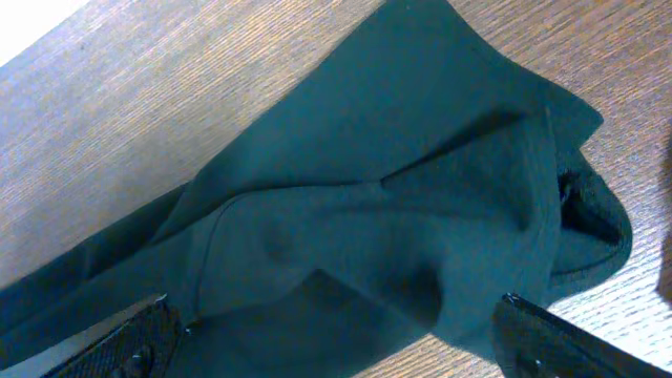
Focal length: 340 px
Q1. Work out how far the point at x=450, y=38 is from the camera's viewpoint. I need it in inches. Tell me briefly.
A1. 7.1 inches from the camera.

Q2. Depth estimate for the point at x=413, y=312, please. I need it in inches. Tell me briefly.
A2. About 6.0 inches.

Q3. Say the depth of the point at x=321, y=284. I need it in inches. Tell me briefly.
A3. About 6.6 inches.

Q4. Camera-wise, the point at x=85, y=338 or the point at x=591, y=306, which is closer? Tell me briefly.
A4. The point at x=85, y=338.

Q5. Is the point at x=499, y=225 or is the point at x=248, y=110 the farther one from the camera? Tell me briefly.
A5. The point at x=248, y=110, I'd say.

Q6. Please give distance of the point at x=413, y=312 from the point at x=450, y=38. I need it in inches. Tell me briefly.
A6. The distance is about 5.6 inches.

